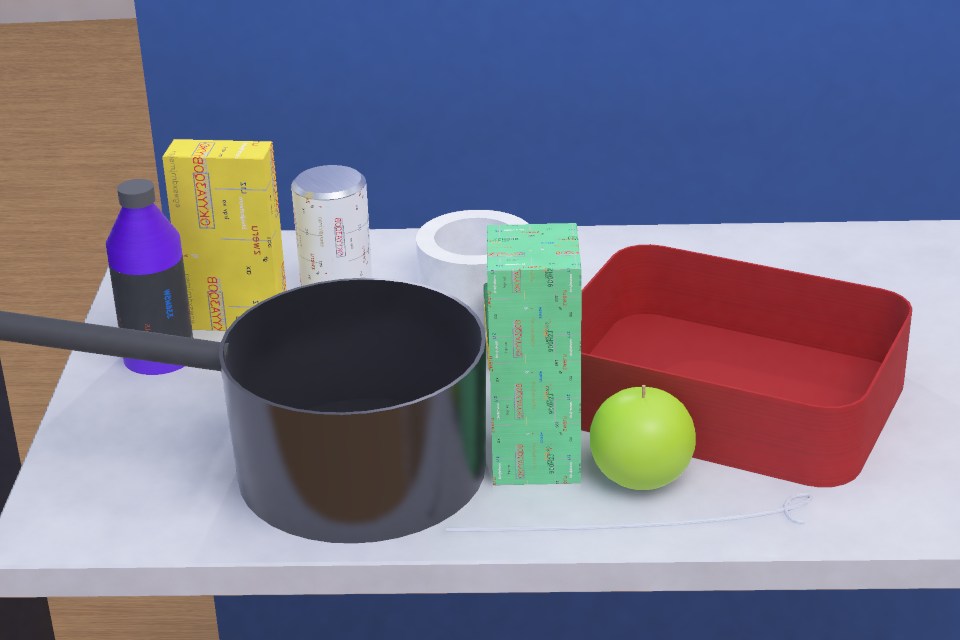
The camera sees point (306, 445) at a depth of 4.0ft.
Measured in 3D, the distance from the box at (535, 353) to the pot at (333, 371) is 0.7ft.
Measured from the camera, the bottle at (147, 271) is 4.7ft away.
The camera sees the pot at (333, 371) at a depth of 4.6ft.
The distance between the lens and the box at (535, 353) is 4.1ft.
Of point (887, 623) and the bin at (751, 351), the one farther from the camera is point (887, 623).
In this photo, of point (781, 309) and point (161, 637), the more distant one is point (161, 637).
